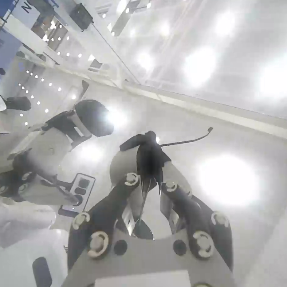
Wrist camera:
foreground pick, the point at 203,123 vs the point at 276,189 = point at 276,189
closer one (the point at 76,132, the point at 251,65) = point at 76,132
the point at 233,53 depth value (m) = 2.62
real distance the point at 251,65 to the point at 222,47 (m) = 0.82
